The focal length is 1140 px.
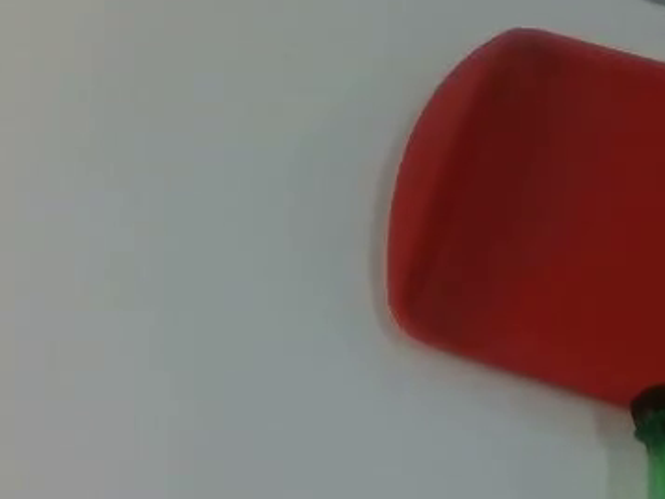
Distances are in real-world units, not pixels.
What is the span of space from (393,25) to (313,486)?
32.8 cm

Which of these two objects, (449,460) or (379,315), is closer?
(449,460)

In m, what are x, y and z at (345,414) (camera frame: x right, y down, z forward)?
(0.006, 0.079, 0.543)

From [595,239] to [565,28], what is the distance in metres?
0.178

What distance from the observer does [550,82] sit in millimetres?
694

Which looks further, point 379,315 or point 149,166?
point 149,166

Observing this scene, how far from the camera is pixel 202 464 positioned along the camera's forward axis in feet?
1.713

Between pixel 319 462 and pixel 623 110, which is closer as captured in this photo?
pixel 319 462

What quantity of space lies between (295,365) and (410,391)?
5.8 cm

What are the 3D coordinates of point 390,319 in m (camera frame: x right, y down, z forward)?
(0.029, 0.036, 0.579)

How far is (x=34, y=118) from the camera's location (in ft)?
2.146

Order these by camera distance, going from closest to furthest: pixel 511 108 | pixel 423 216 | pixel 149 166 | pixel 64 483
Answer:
pixel 64 483 → pixel 423 216 → pixel 149 166 → pixel 511 108

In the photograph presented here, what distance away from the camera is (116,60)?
690mm

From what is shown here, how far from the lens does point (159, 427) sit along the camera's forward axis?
53.3 cm

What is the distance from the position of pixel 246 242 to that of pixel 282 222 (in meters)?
0.024

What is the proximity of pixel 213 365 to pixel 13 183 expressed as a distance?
15.9 cm

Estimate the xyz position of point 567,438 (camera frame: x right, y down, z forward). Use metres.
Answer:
(0.113, 0.091, 0.541)

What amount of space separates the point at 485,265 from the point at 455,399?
84 millimetres

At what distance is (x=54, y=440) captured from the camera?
52.6cm

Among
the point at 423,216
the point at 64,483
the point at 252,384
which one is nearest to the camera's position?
the point at 64,483

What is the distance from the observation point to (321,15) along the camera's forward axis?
2.387ft

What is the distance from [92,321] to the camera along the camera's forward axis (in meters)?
0.569

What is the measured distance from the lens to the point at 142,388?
546 mm
